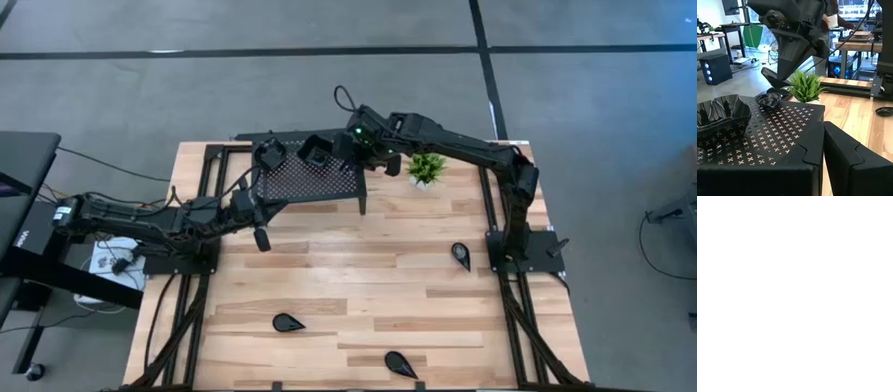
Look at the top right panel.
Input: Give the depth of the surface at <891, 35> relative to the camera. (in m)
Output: Looks like 0.526 m.
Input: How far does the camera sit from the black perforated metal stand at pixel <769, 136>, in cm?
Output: I'd estimate 25.8 cm.
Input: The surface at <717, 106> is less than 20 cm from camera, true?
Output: no
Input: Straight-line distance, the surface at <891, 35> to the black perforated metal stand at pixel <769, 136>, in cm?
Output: 49.7 cm or so.
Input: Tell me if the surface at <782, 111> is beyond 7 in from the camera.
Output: yes
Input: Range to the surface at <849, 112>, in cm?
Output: About 59.8 cm.
